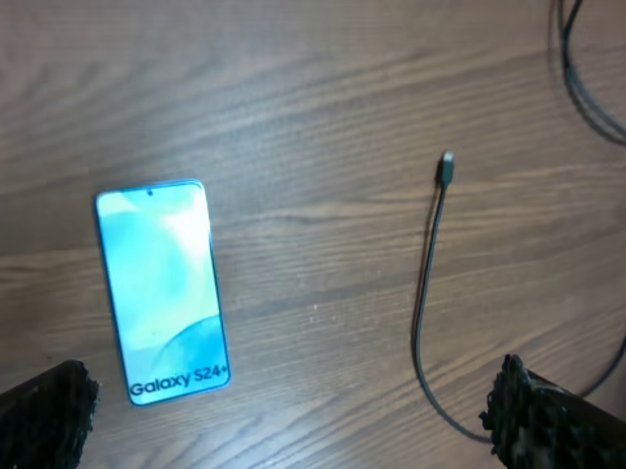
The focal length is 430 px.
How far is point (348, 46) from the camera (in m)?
0.350
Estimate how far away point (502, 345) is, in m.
0.421
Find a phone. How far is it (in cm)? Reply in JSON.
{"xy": [154, 222], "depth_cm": 30.2}
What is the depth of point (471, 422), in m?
0.414
